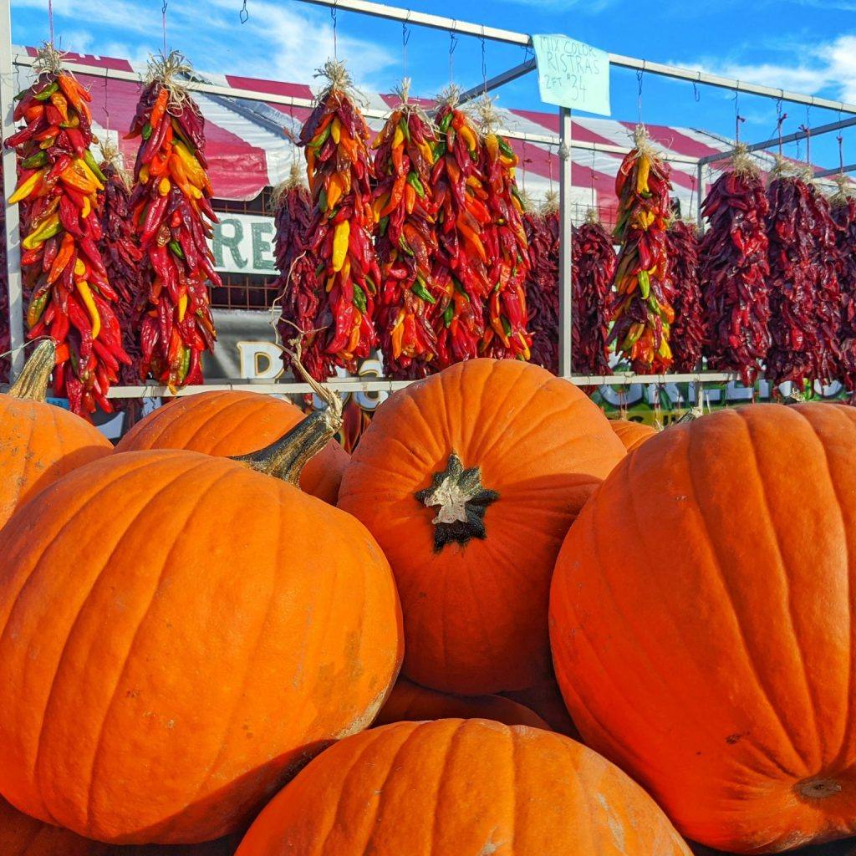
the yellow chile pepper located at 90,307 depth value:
7 feet
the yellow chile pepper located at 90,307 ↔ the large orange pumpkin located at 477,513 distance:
4 feet
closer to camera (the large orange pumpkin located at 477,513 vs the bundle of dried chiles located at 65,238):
The large orange pumpkin
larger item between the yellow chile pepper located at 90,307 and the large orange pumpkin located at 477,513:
The large orange pumpkin
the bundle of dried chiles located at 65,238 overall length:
2 feet
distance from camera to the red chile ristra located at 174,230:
7 feet
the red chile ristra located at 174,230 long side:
2 feet
